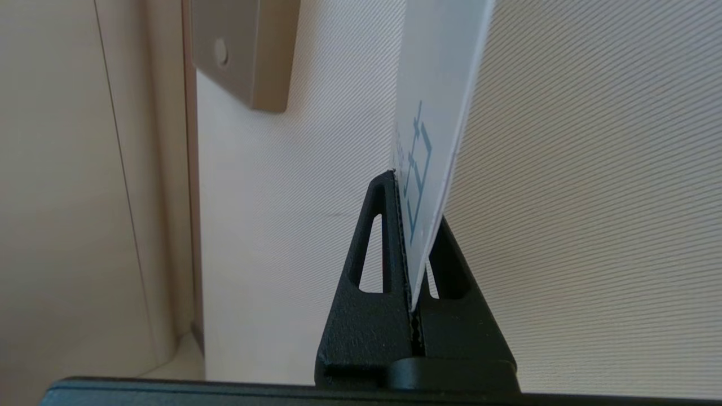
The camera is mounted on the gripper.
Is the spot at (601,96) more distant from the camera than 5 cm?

yes

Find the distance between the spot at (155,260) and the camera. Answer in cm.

approximately 71.0 cm

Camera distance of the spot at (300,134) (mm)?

approximately 169 mm

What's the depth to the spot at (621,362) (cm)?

approximately 11.1 cm

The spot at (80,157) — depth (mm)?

approximately 520 mm

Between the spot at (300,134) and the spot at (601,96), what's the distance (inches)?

approximately 4.7 in

